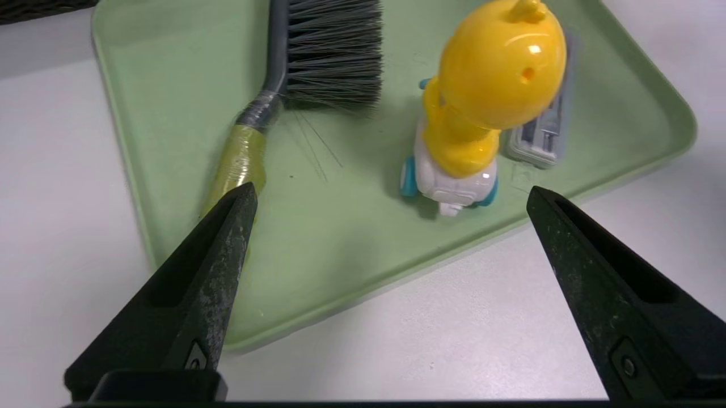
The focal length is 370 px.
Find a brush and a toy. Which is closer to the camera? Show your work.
Brush: pixel (324, 32), depth: about 22.4 cm
Toy: pixel (492, 88), depth: about 14.6 cm
Comparison: 14.6 < 22.4
Answer: toy
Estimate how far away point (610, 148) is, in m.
0.264
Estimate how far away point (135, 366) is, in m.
0.061
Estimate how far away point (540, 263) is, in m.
0.229
